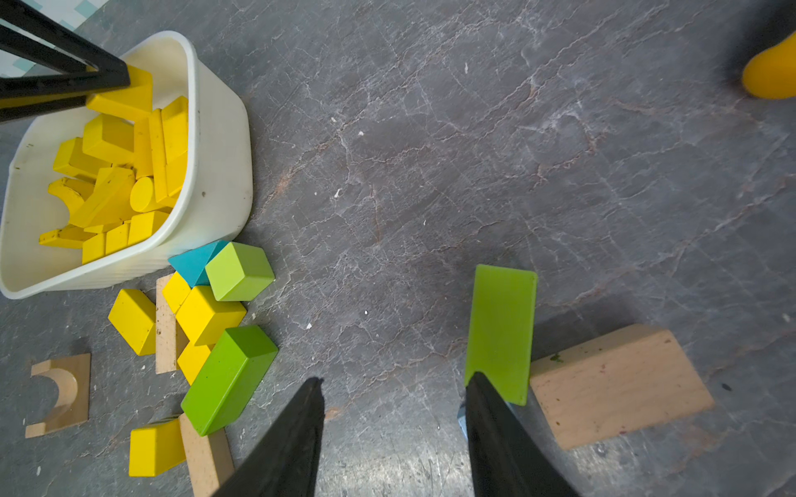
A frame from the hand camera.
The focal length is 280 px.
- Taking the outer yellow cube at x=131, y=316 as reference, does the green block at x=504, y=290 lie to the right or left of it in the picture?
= right
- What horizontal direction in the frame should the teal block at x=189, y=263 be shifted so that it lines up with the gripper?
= right
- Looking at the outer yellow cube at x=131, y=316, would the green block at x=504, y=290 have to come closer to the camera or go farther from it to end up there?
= farther
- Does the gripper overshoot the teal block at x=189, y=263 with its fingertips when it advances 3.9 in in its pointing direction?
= Nope.
